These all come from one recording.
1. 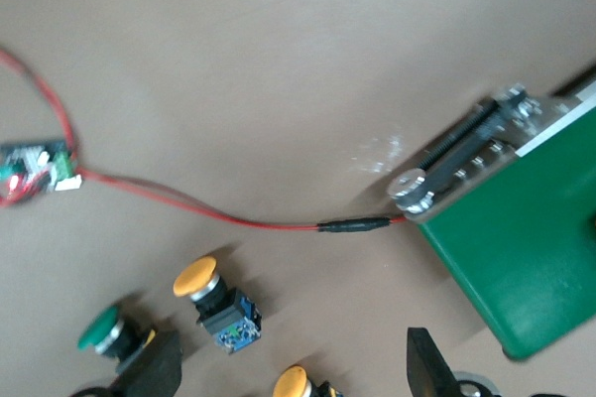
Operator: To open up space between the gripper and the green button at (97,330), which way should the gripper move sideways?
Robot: Right
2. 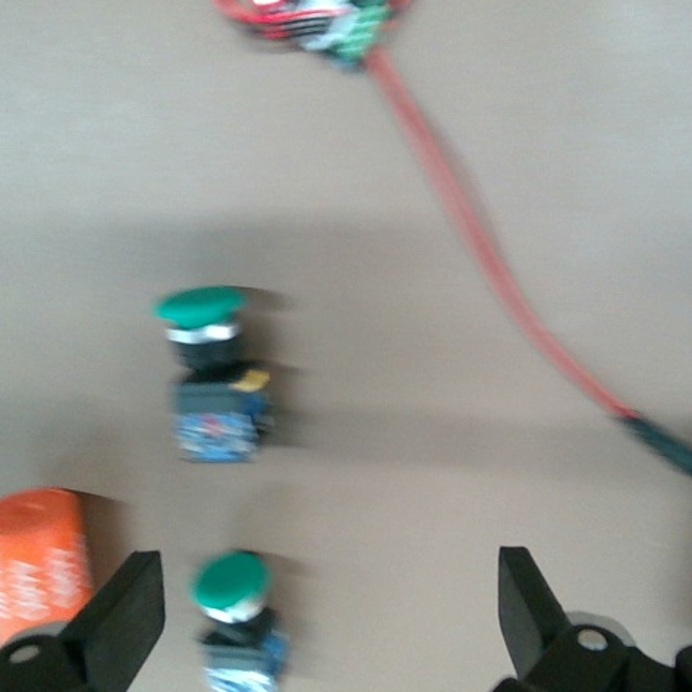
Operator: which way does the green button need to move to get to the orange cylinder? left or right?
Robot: Left
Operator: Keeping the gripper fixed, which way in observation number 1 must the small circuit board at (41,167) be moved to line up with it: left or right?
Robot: Right
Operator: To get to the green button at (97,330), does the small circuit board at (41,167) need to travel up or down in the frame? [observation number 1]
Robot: Down
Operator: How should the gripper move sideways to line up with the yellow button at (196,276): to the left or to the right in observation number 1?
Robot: Left
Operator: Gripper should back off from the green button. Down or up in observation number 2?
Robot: Down
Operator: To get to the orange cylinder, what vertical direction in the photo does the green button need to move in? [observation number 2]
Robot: Down
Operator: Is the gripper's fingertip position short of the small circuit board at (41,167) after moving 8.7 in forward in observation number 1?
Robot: No
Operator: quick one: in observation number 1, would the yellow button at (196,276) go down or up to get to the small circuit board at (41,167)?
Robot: Up
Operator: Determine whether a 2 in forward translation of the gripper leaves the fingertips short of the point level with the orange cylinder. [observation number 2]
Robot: Yes
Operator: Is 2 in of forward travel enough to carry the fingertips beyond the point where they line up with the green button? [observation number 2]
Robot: No
